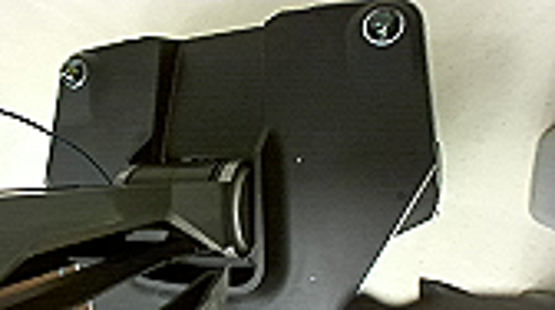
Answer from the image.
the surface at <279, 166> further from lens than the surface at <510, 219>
no
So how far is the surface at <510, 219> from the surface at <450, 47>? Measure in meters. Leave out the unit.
0.371
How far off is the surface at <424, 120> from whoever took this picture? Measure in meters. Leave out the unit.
0.387
